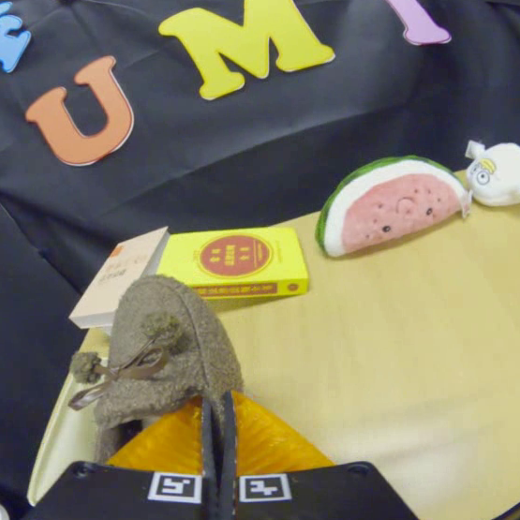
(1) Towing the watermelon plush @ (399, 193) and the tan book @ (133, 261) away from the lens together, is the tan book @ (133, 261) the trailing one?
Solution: no
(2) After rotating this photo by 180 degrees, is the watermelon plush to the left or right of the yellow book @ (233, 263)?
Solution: left
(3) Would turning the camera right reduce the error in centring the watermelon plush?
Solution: yes
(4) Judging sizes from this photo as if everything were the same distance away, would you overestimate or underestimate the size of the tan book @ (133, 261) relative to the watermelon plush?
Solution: underestimate
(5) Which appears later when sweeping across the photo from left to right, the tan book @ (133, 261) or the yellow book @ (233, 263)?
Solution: the yellow book
